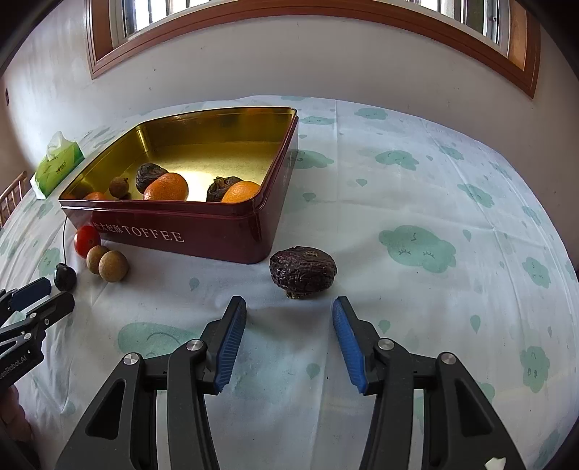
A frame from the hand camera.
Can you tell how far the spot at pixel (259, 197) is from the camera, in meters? I'd estimate 0.117 meters.
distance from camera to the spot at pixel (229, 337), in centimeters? It's roughly 8.4 centimeters from the lens.
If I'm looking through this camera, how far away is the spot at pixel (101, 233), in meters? Somewhere near 0.155 meters.
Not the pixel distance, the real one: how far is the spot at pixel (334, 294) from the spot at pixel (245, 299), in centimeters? About 5.4 centimeters, straight-line.
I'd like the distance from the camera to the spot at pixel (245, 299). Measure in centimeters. Estimated at 13.1 centimeters.
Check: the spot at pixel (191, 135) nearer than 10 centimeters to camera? no
